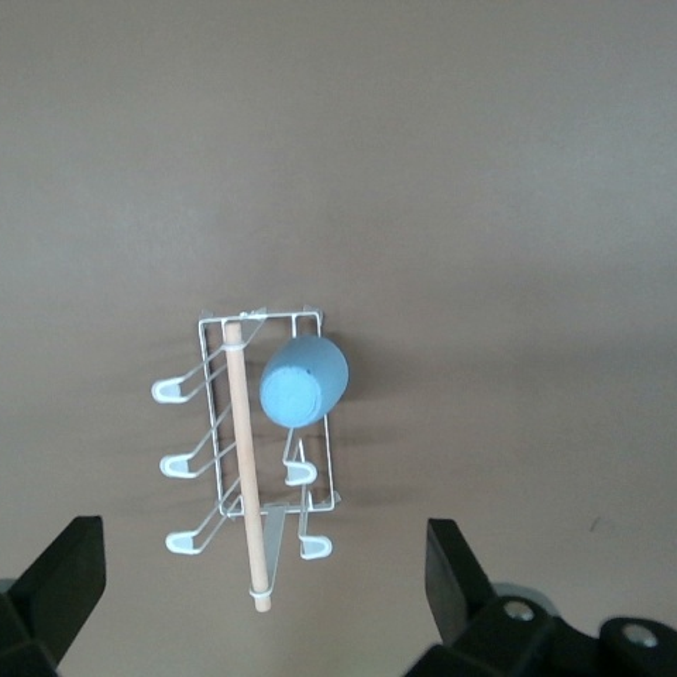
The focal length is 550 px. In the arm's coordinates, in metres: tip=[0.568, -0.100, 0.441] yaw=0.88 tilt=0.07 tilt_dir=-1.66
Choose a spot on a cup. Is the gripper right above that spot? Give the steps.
Cup: at (302, 381)
Where the gripper would land: (308, 375)
Gap right in the picture ≈ -0.005 m
Gap up in the picture ≈ -0.005 m
Picture right, in the arm's axes = (cos(yaw), sin(yaw)) = (cos(0.88), sin(0.88)) = (0.637, 0.771)
Picture up, in the arm's axes = (-sin(yaw), cos(yaw)) = (-0.771, 0.637)
Move = gap right * picture right + gap up * picture up = -0.005 * (0.637, 0.771) + (-0.005) * (-0.771, 0.637) = (0.001, -0.007) m
Target = tip + move = (0.568, -0.100) + (0.001, -0.007) = (0.569, -0.107) m
Length of the move = sqrt(0.001^2 + (-0.007)^2) = 0.007 m
Lined up (within 0.02 m)? 0.007 < 0.02, so yes
